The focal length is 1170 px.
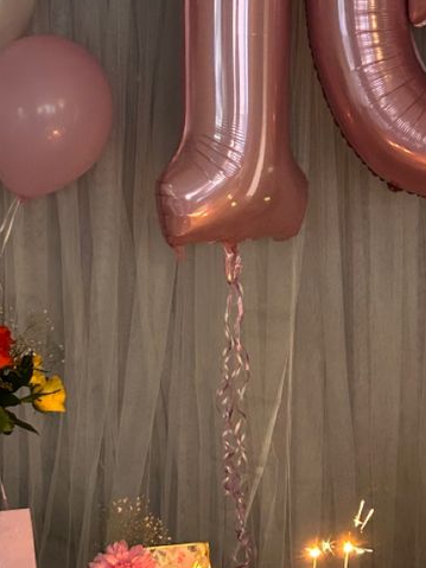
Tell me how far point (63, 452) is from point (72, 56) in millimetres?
671

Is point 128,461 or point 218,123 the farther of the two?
point 128,461

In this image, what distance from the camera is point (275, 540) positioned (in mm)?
2009

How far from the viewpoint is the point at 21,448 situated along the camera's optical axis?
2032mm

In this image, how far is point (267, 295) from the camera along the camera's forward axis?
2000 mm

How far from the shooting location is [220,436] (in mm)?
2013

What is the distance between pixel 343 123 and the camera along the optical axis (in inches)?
66.0

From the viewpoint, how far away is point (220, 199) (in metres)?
1.66

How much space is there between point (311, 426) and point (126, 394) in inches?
12.7

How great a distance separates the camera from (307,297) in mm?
2017

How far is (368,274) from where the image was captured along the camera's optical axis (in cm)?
201

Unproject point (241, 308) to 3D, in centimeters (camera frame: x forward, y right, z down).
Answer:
(187, 5, 4)

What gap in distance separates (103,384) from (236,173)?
0.53 metres

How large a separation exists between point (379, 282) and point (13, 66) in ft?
2.29

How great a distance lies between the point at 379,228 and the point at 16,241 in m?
0.62

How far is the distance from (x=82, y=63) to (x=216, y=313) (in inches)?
18.9

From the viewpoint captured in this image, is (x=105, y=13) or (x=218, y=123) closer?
(x=218, y=123)

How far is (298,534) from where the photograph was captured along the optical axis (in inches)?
79.4

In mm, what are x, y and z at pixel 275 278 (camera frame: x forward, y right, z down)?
(2000, 107, -10)

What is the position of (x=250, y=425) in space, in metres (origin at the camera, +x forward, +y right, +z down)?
(2.00, 0.06, 0.24)

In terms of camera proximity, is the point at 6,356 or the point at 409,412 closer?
the point at 6,356
